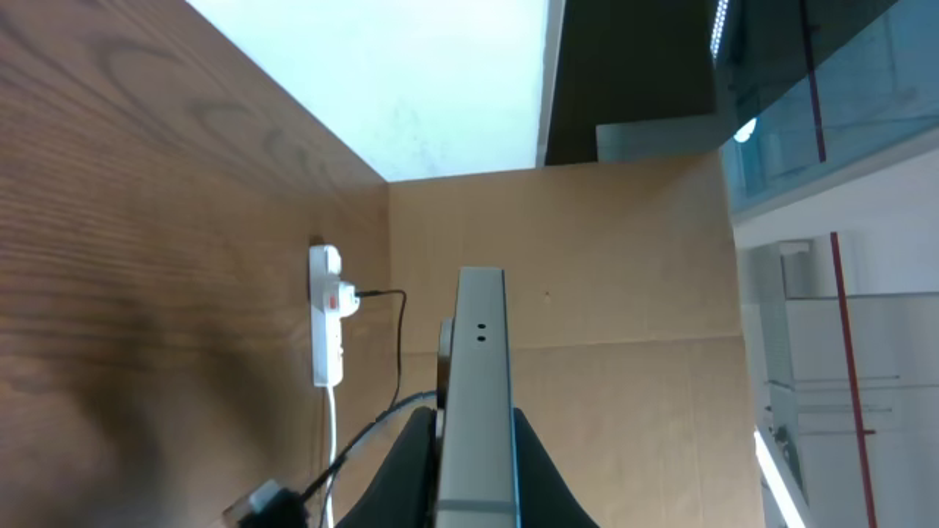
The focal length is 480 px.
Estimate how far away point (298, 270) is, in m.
0.685
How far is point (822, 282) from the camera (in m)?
2.716
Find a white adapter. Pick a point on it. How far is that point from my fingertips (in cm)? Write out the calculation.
Where the fingertips would meet: at (468, 433), depth ~ 9.5 cm
White adapter: at (333, 301), depth ~ 69.6 cm
Ahead = object depth - fingertip depth = 69.6 - 9.5 = 60.1 cm
Right of the fingertips ~ -20.2 cm
Down from the fingertips ~ 2.0 cm
Total distance = sqrt(ahead**2 + right**2 + down**2) = sqrt(60.1**2 + (-20.2)**2 + 2.0**2) = 63.4 cm
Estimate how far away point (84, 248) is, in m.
0.342
